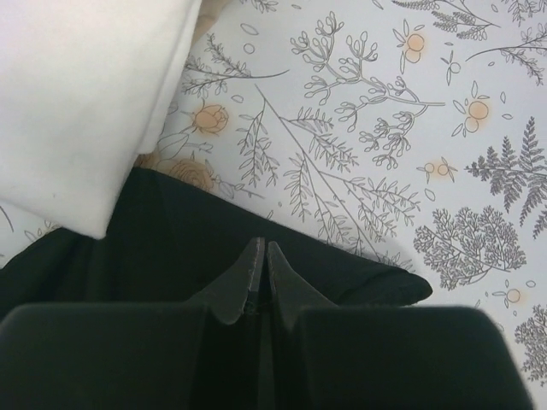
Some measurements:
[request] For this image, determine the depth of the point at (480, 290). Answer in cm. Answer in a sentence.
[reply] The distance between the lens and the point at (480, 290) is 21.3 cm.
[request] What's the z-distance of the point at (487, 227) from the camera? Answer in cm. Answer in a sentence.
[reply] Relative to the camera, the point at (487, 227) sits at a depth of 21.1 cm.
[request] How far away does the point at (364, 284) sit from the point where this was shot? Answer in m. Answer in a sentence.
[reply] The distance from the camera to the point at (364, 284) is 0.199 m.
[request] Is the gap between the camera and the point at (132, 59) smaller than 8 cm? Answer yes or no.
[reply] no
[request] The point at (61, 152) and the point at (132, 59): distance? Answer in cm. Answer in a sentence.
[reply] The straight-line distance between the point at (61, 152) and the point at (132, 59) is 5.2 cm.
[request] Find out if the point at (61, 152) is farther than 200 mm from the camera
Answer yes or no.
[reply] no
